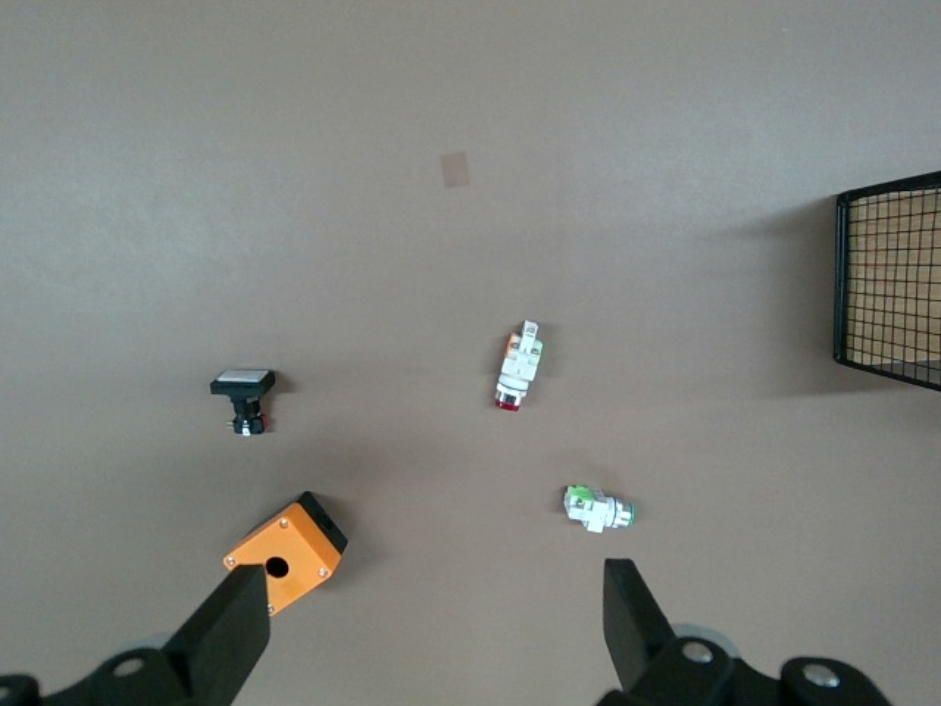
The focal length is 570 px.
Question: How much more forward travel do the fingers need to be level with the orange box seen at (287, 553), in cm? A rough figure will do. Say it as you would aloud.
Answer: thirty-four centimetres

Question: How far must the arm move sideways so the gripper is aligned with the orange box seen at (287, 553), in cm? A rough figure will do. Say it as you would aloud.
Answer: left sixteen centimetres

